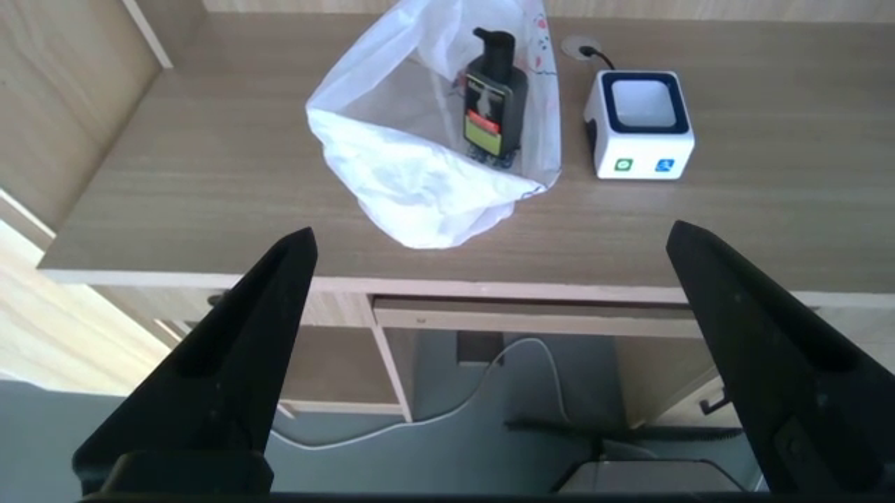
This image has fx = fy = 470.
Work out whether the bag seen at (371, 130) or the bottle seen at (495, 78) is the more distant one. the bottle
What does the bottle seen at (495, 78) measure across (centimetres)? 6.1 cm
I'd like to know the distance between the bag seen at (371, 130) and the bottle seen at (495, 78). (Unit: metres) 0.159 m
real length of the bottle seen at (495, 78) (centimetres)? 12.6 cm
